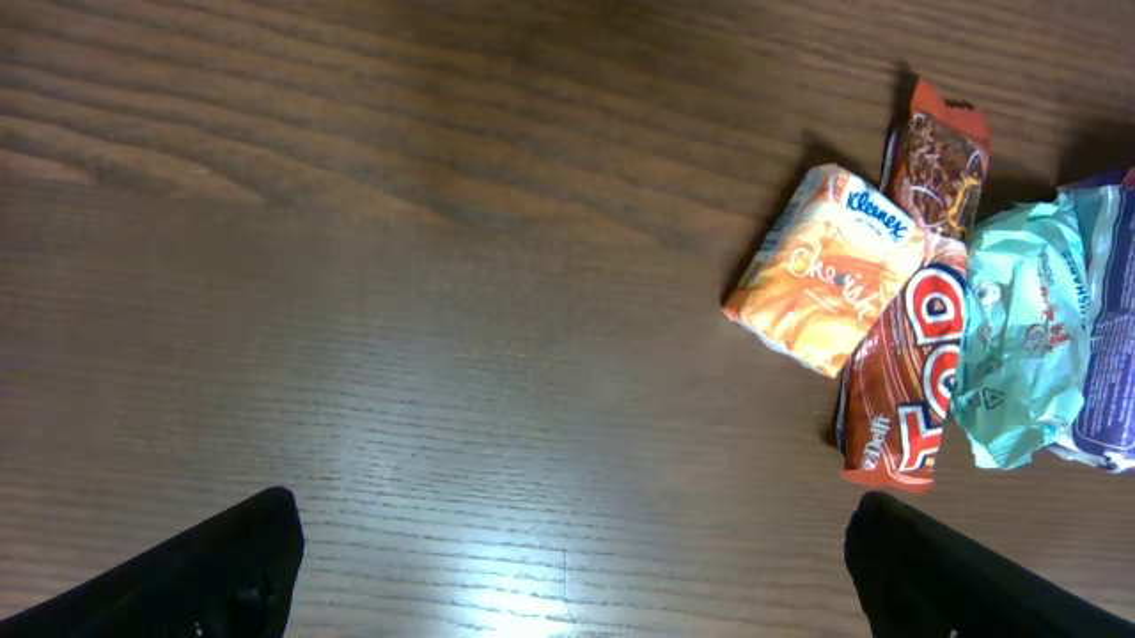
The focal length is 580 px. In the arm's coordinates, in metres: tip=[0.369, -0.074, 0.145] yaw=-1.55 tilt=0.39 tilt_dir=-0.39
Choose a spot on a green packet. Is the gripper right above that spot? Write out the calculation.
Green packet: pixel (1025, 342)
Going straight down, the gripper lands at: (511, 361)
Gap right in the picture ≈ 0.209 m
Gap up in the picture ≈ 0.012 m
Picture right, in the arm's axes = (cos(yaw), sin(yaw)) = (cos(-1.55), sin(-1.55)) = (0.021, -1.000)
Picture up, in the arm's axes = (-sin(yaw), cos(yaw)) = (1.000, 0.021)
Move = gap right × picture right + gap up × picture up = 0.209 × (0.021, -1.000) + 0.012 × (1.000, 0.021) = (0.016, -0.209) m
Goal = tip + move = (0.369, -0.074) + (0.016, -0.209) = (0.385, -0.283) m
Distance to move = √(0.016² + (-0.209)²) = 0.210 m
Lined up (within 0.02 m)? 0.210 ≥ 0.02, so no
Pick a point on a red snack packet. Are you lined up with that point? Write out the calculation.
Red snack packet: pixel (896, 380)
Going straight down, the gripper lands at: (511, 361)
Gap right in the picture ≈ 0.164 m
Gap up in the picture ≈ -0.006 m
Picture right, in the arm's axes = (cos(yaw), sin(yaw)) = (cos(-1.55), sin(-1.55)) = (0.021, -1.000)
Picture up, in the arm's axes = (-sin(yaw), cos(yaw)) = (1.000, 0.021)
Move = gap right × picture right + gap up × picture up = 0.164 × (0.021, -1.000) + (-0.006) × (1.000, 0.021) = (-0.003, -0.164) m
Goal = tip + move = (0.369, -0.074) + (-0.003, -0.164) = (0.366, -0.238) m
Distance to move = √((-0.003)² + (-0.164)²) = 0.164 m
Lined up (within 0.02 m)? 0.164 ≥ 0.02, so no
